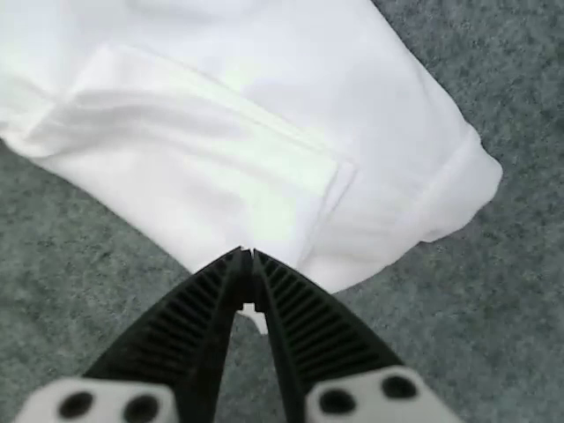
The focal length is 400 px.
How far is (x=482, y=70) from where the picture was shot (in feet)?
0.570

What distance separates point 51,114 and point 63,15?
3.7 cm

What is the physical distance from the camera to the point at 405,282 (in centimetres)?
20.8

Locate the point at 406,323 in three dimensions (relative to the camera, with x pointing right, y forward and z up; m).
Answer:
(0.070, 0.217, -0.063)

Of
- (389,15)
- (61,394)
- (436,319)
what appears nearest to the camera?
(61,394)

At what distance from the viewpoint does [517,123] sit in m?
0.184

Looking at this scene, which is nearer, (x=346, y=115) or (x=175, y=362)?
(x=175, y=362)

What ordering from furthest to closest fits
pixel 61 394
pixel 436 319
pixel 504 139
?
pixel 436 319
pixel 504 139
pixel 61 394

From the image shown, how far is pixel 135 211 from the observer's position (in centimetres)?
17.5

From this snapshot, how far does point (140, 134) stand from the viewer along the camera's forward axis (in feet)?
0.539

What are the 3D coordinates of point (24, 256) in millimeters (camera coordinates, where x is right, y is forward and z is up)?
(-115, 183, -23)

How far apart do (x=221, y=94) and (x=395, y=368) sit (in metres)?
0.119

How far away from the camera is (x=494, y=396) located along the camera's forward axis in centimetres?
24.2

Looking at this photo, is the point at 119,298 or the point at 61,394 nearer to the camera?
the point at 61,394

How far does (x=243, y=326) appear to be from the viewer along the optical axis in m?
0.207

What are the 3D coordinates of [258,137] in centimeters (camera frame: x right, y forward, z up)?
(-0.8, 16.4, 2.8)

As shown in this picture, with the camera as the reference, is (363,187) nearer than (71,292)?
Yes

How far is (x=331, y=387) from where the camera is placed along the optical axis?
76mm

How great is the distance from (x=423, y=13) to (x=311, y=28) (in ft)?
0.153

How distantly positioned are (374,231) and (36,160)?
145mm

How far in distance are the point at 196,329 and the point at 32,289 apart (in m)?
0.136

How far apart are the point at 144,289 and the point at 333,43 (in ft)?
0.460

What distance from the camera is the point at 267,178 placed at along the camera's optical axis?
16.8 cm
